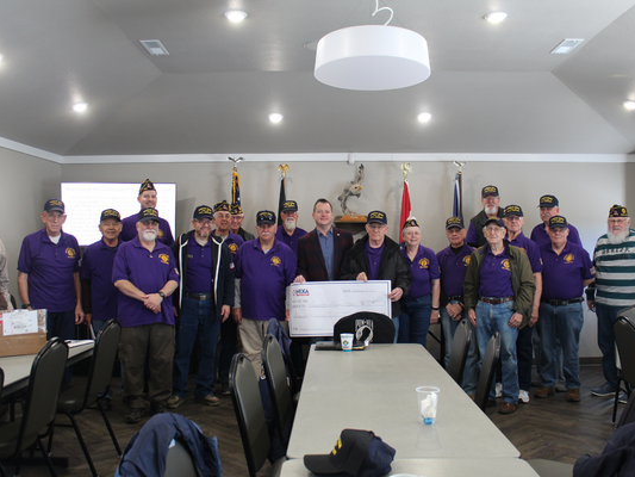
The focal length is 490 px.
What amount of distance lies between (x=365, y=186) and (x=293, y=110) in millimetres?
1597

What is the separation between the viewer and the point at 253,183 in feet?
22.4

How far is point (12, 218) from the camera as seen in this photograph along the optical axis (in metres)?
5.66

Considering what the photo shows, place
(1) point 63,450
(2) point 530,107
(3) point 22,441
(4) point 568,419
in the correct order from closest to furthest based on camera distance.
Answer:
(3) point 22,441
(1) point 63,450
(4) point 568,419
(2) point 530,107

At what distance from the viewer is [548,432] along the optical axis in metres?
3.92

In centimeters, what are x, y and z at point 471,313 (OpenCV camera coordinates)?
(143, 69, 452)

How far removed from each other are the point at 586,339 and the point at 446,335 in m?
2.56

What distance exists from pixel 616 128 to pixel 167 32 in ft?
17.5

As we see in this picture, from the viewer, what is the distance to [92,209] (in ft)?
20.6

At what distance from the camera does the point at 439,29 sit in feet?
13.3

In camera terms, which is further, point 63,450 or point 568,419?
point 568,419

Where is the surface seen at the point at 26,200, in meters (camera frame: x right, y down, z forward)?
(-3.57, -0.46, 5.97)

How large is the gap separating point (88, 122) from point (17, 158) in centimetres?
93

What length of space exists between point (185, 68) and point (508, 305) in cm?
391

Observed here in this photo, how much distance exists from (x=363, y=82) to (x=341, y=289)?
2.07 m

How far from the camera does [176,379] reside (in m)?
4.57

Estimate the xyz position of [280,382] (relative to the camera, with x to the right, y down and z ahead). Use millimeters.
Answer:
(-201, 781, 2642)

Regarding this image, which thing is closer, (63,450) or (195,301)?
(63,450)

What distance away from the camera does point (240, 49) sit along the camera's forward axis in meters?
4.50

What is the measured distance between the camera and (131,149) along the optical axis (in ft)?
21.9

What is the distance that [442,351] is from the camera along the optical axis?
223 inches

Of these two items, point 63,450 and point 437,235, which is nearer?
point 63,450

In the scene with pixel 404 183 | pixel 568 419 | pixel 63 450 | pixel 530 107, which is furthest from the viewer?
pixel 404 183
